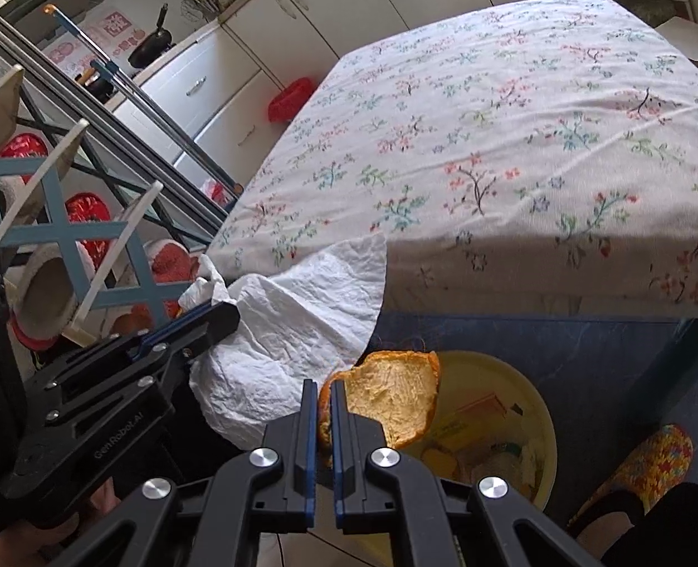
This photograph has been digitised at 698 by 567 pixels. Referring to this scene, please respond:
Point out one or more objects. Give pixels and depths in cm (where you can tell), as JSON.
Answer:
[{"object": "yellow bin", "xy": [544, 424], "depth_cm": 23.5}, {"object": "blue-and-white rack", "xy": [17, 178]}]

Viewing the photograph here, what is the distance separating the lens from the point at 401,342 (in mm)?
669

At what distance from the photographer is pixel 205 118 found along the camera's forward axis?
1.24 m

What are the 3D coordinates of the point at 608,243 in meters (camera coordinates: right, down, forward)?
(0.119, -0.021, 0.123)

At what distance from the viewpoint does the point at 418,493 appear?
0.203 feet

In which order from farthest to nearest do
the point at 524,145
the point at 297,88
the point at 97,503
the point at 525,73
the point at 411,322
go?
1. the point at 297,88
2. the point at 411,322
3. the point at 525,73
4. the point at 524,145
5. the point at 97,503

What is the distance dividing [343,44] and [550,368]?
1.46 metres

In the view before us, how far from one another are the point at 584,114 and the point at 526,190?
0.09 meters

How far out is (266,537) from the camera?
534mm

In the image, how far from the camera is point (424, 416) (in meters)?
0.12

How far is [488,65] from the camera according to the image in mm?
272

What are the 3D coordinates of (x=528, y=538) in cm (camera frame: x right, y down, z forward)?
(3.8, 5.1, 4.8)

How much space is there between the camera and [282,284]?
0.19m

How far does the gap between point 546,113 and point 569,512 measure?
489mm

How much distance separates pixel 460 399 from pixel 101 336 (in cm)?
58.7

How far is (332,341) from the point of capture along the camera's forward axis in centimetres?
16.5

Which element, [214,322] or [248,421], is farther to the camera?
[214,322]

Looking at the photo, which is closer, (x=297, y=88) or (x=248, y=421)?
(x=248, y=421)
